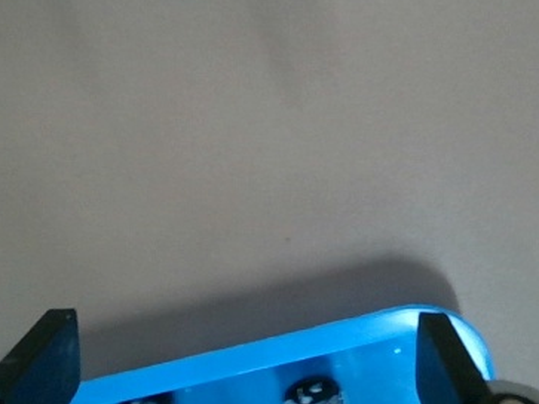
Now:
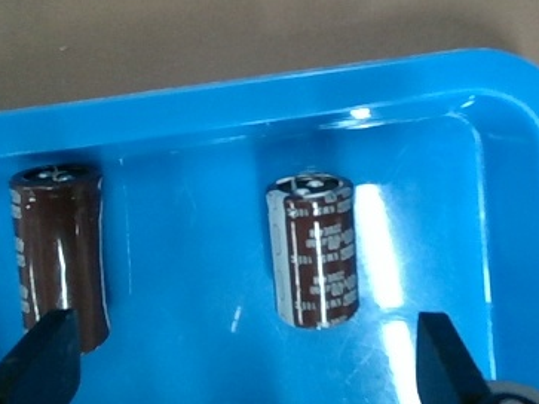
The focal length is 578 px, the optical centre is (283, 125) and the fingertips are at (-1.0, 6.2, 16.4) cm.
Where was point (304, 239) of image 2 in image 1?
out of view
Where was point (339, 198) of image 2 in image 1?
out of view
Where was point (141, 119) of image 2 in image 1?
[196, 375]
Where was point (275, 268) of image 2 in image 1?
out of view
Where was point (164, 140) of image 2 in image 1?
[211, 381]
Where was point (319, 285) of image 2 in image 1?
out of view
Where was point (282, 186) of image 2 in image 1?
[294, 393]
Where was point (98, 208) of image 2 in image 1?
out of view
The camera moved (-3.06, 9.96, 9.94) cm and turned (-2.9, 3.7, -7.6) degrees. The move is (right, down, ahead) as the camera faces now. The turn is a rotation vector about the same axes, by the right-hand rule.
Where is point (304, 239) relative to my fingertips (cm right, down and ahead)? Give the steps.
In image 1: out of view, so can't triangulate
Depth by eye ≈ 18.6 cm
Right of the camera = (x - centre x) * depth / focal length = (304 - 283) * 18.6 / 578 = 0.7 cm
Down from the camera = (y - centre y) * depth / focal length = (239 - 125) * 18.6 / 578 = 3.7 cm
From the fingertips = (right, down, depth) - fingertips = (0.7, 3.7, 18.6) - (-1.0, 6.2, 16.4) = (1.7, -2.5, 2.2) cm
Is that point where the fingertips would close? no
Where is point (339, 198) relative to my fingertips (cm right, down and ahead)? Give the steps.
In image 1: out of view, so can't triangulate
Depth by eye ≈ 18.7 cm
Right of the camera = (x - centre x) * depth / focal length = (339 - 283) * 18.7 / 578 = 1.8 cm
Down from the camera = (y - centre y) * depth / focal length = (198 - 125) * 18.7 / 578 = 2.4 cm
From the fingertips = (right, down, depth) - fingertips = (1.8, 2.4, 18.7) - (-1.0, 6.2, 16.4) = (2.8, -3.8, 2.3) cm
Is that point where the fingertips would close? no
